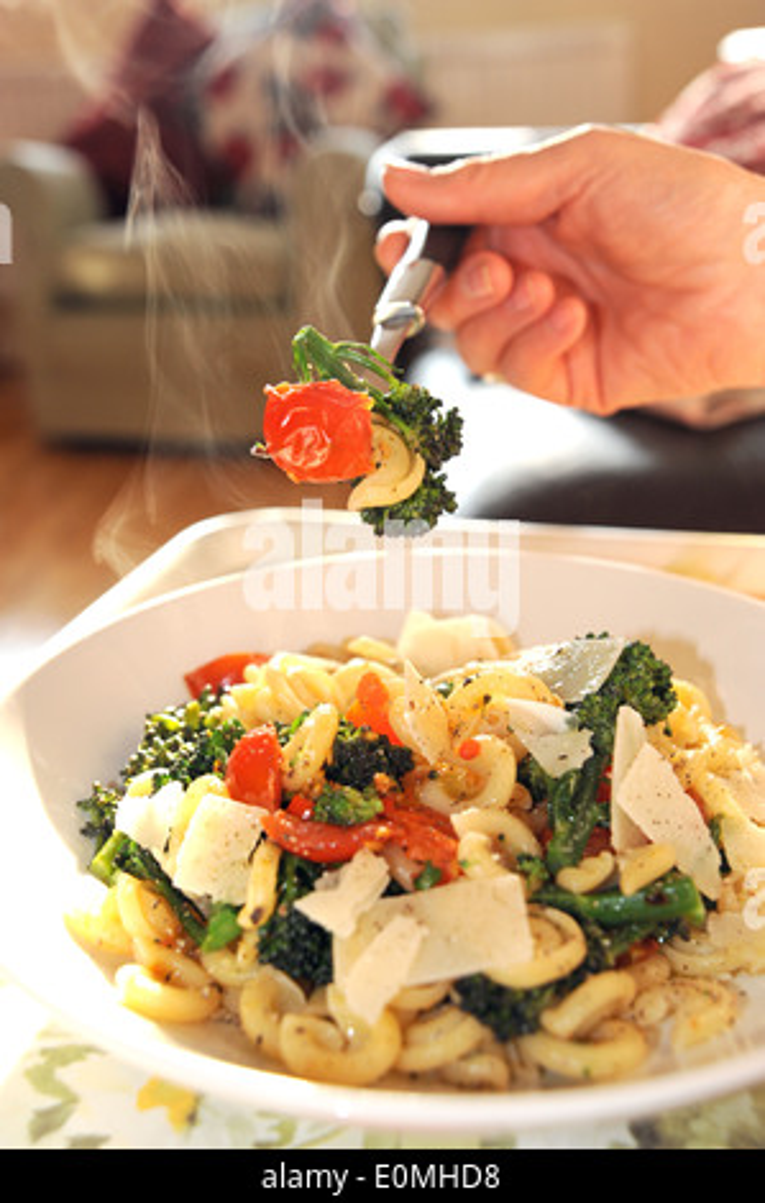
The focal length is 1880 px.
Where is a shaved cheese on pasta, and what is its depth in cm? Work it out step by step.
Position in the image: (449, 932)
Edges: (336, 956), (525, 915)
Apparent size = sqrt((525 - 336)^2 + (956 - 915)^2) = 193 px
Real size: about 4.7 cm
Distance from the camera = focal length * real size / apparent size = 1880 * 4.7 / 193 = 45.8 cm
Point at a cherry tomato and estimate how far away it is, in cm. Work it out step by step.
Position in the image: (323, 838)
Edges: (264, 830), (387, 840)
Apparent size = sqrt((387 - 264)^2 + (840 - 830)^2) = 123 px
Real size: about 3.2 cm
Distance from the camera = focal length * real size / apparent size = 1880 * 3.2 / 123 = 48.9 cm
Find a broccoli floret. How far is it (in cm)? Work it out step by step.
Position in the image: (602, 728)
Edges: (548, 863), (651, 648)
Apparent size = sqrt((651 - 548)^2 + (863 - 648)^2) = 238 px
Real size: about 6.5 cm
Distance from the camera = focal length * real size / apparent size = 1880 * 6.5 / 238 = 51.3 cm
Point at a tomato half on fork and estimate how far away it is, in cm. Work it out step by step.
Position in the image: (318, 431)
Edges: (267, 405), (372, 459)
Apparent size = sqrt((372 - 267)^2 + (459 - 405)^2) = 118 px
Real size: about 3.2 cm
Distance from the camera = focal length * real size / apparent size = 1880 * 3.2 / 118 = 51.0 cm
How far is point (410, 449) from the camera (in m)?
0.537
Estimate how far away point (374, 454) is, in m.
0.531
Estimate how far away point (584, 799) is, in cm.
50.3
